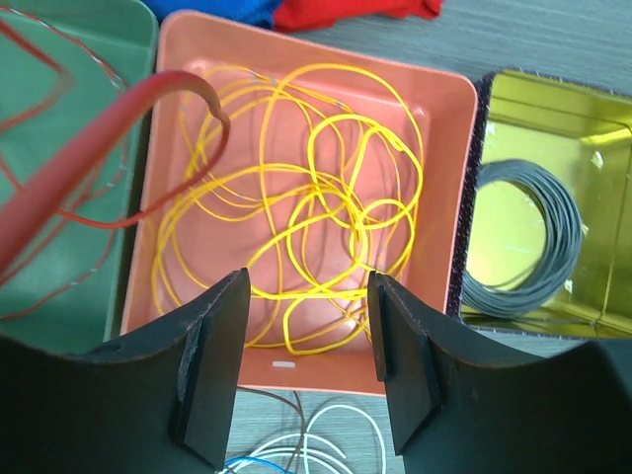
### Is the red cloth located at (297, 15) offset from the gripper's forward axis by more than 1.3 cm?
Yes

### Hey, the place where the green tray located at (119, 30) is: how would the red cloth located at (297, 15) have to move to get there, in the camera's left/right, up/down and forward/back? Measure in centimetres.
Left by 10.6 cm, down by 1.6 cm, back by 1.3 cm

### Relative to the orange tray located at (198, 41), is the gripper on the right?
Yes

